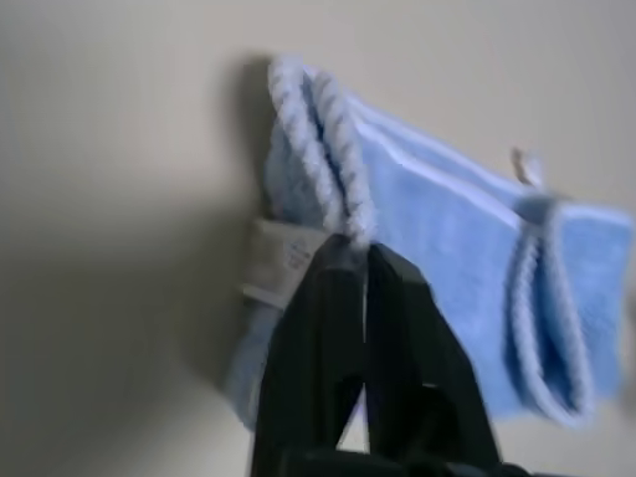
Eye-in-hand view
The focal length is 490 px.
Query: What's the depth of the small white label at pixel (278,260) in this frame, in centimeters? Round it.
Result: 15 cm
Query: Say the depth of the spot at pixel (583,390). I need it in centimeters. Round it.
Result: 26 cm
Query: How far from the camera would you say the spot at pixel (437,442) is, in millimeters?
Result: 81 mm
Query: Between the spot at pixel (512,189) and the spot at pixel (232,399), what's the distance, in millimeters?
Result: 206 mm
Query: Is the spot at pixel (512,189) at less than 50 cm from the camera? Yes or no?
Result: yes
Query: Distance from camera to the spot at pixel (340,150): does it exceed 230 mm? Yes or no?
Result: no
